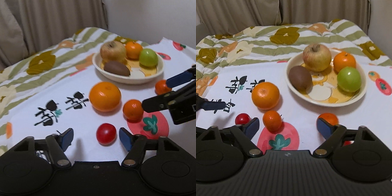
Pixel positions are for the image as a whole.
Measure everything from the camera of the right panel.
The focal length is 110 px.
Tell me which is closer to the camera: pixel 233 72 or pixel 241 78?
pixel 241 78

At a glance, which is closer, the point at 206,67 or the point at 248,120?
the point at 248,120

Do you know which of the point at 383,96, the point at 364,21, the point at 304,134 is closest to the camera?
the point at 304,134

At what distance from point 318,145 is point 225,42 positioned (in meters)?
1.296

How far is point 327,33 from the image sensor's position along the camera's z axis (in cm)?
79.9

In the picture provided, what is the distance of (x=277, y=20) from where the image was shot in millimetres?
952

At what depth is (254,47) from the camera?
2.474 ft

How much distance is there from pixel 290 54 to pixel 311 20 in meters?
0.738

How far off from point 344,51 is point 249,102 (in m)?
0.651

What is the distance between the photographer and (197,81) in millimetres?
641

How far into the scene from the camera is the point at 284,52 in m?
0.703

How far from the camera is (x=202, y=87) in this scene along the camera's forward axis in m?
0.603

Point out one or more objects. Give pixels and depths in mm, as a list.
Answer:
- yellowish apple [316, 57]: 236 mm
- red tomato [242, 118]: 199 mm
- cream plate [359, 96]: 191 mm
- green apple [348, 78]: 203 mm
- kiwi [300, 78]: 230 mm
- flowered quilt [258, 40]: 830 mm

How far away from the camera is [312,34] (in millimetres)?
718

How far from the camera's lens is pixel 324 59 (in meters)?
0.237

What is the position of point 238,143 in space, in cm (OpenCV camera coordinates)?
(-3.8, 3.2, 6.7)

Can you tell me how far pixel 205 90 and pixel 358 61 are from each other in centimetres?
75.8

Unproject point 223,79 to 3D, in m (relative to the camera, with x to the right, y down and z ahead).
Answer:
(-0.235, -0.058, 0.317)
